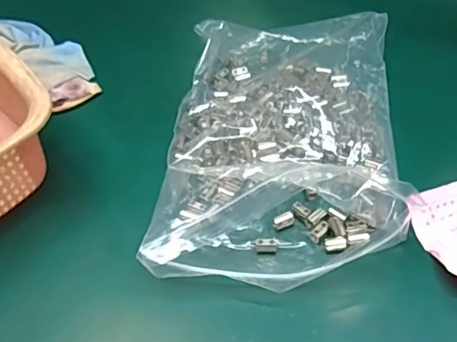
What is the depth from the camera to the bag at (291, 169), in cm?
43.2
